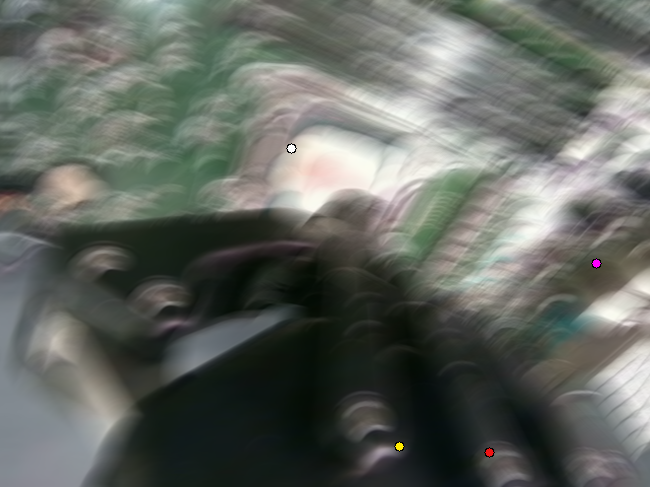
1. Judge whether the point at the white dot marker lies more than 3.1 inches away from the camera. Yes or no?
yes
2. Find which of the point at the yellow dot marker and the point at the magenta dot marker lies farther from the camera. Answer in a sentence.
The more distant is the point at the magenta dot marker.
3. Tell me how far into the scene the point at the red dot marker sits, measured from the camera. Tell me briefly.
2.6 inches or so.
